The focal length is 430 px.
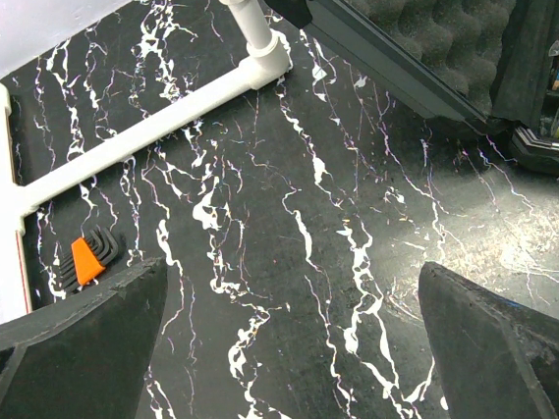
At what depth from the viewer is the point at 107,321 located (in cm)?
10.5

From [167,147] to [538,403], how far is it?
0.460 meters

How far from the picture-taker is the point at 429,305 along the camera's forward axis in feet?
0.444

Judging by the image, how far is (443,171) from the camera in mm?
370

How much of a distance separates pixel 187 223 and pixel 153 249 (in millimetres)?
46

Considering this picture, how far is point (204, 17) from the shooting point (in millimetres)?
531

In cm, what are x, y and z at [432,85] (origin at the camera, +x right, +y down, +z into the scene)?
(10.2, -8.2, 27.8)

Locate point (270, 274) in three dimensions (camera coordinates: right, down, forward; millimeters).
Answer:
(-8, 61, 397)

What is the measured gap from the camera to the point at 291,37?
0.475 metres

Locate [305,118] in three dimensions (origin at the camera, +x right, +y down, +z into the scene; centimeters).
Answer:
(2.7, -9.3, 43.6)

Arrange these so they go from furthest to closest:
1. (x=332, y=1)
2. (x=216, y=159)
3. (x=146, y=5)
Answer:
(x=146, y=5), (x=216, y=159), (x=332, y=1)

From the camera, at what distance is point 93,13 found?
0.595 m

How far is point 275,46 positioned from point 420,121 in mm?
158

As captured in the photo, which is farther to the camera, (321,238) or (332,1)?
(321,238)

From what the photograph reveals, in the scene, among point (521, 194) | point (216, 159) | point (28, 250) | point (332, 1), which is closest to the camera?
point (332, 1)

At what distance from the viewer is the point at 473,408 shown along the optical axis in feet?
0.333

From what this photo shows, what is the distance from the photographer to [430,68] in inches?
11.61

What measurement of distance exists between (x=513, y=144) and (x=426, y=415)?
0.721 ft

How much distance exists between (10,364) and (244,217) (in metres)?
0.355

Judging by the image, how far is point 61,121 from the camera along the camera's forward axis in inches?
22.10

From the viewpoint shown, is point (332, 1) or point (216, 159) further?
point (216, 159)

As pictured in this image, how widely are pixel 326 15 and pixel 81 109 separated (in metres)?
0.415

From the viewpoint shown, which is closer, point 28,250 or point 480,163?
point 480,163
